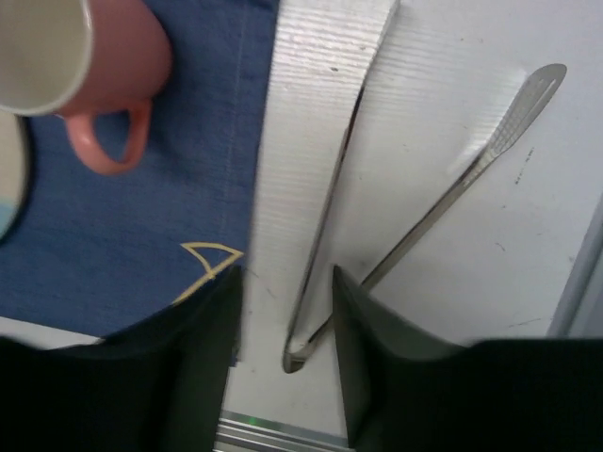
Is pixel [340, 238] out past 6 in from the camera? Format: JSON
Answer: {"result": true}
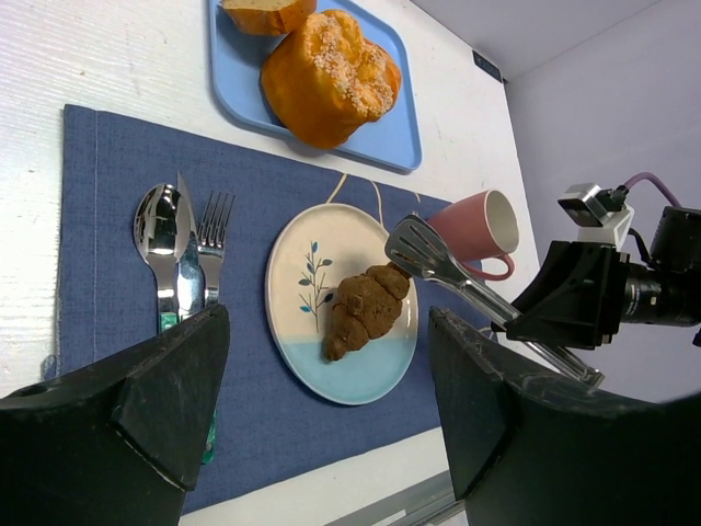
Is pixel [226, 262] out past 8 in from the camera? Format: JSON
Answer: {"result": true}
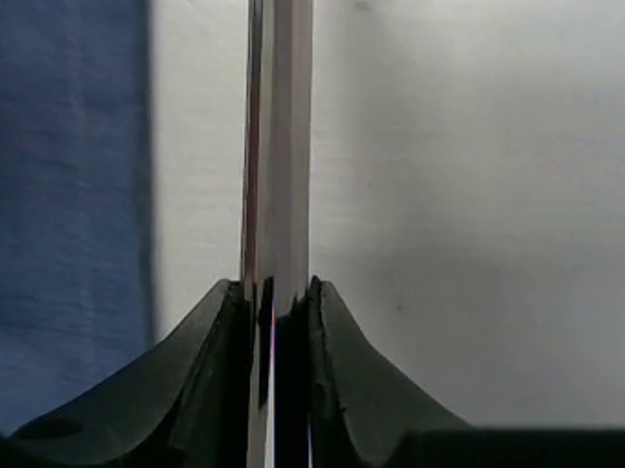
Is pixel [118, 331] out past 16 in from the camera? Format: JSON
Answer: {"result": false}
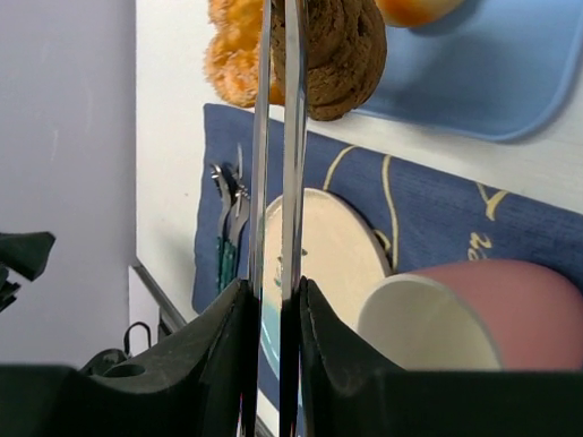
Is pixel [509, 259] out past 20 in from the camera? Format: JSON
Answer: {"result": false}
